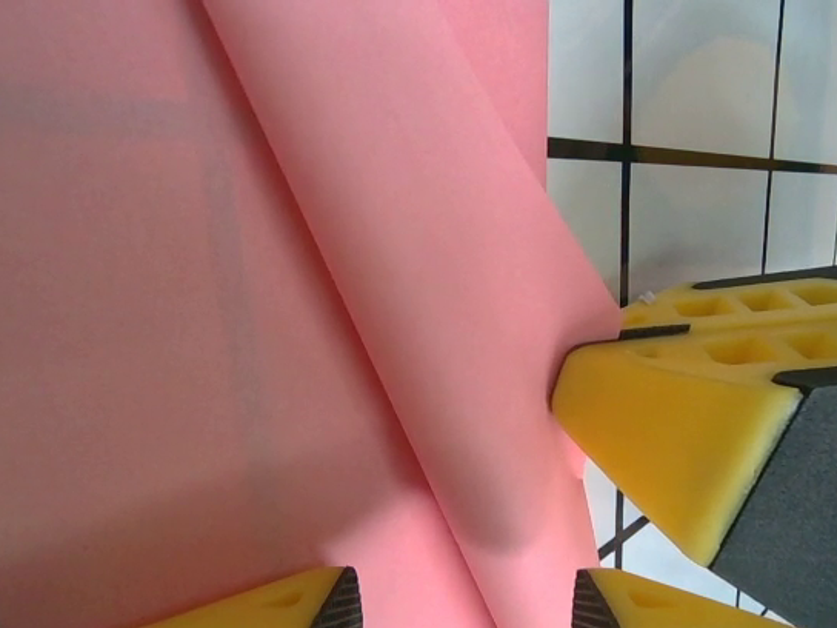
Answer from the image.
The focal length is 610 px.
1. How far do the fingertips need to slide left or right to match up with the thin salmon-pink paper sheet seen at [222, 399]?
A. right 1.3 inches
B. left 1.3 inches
B. left 1.3 inches
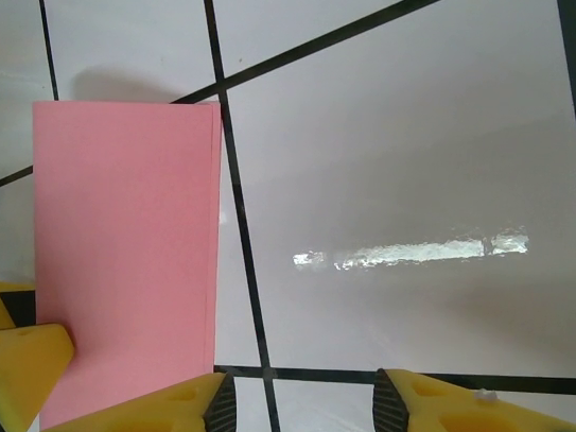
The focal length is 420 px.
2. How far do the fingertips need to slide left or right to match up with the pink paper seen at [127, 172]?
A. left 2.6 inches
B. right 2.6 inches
A. left 2.6 inches
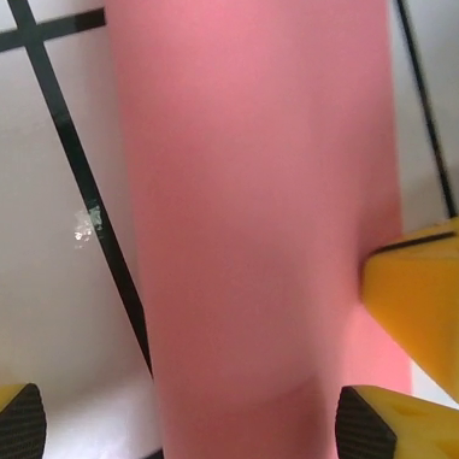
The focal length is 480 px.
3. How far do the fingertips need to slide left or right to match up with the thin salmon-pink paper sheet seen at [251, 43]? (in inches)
right 0.6 inches
